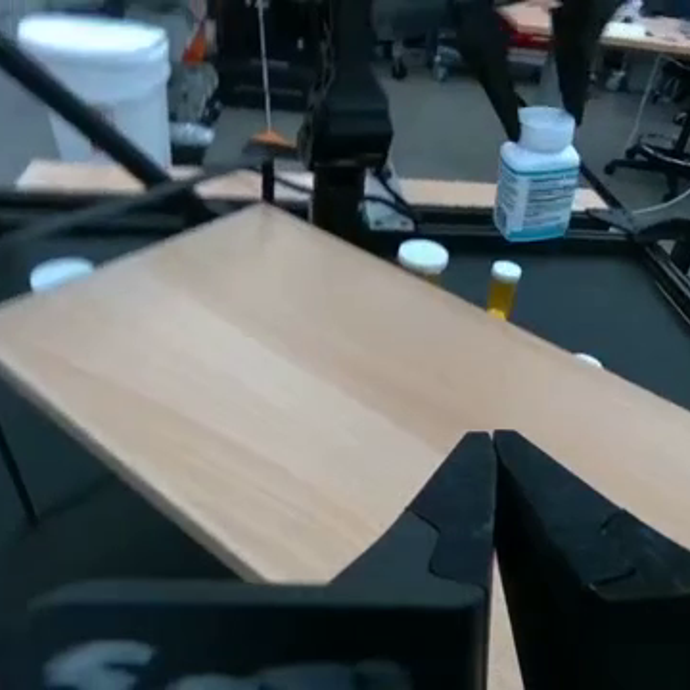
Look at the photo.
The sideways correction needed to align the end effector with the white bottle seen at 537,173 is 0.06 m right.
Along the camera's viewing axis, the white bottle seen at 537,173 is 0.40 m out.
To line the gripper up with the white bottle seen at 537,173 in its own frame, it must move 0.02 m up.
